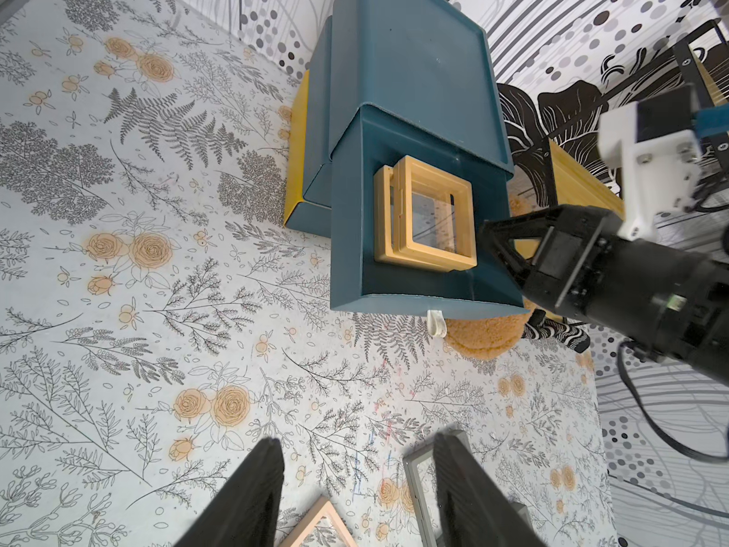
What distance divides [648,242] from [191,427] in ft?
1.34

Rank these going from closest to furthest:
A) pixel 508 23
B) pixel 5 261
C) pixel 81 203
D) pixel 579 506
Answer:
1. pixel 5 261
2. pixel 81 203
3. pixel 508 23
4. pixel 579 506

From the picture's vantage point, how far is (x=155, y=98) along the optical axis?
377 mm

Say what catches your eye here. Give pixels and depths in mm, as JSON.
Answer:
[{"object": "pulled-out drawer", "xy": [350, 265], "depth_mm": 239}, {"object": "dark teal chest", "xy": [412, 70], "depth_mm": 298}]

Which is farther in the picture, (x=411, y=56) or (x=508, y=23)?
(x=508, y=23)

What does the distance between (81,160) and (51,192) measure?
0.04 m

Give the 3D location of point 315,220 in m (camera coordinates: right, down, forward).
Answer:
(-0.065, -0.065, 0.403)

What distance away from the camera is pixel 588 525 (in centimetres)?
58.1

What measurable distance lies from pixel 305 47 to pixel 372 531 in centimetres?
64.8

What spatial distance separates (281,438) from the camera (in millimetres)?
345

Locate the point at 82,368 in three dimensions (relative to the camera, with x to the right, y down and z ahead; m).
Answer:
(-0.263, 0.083, 0.272)

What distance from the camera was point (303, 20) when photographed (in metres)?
0.46

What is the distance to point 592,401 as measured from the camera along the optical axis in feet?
2.31

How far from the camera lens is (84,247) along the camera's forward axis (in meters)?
0.30

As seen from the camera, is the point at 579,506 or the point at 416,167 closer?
the point at 416,167

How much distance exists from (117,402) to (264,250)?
0.21m

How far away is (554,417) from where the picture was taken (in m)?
0.62

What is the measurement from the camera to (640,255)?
0.645 feet
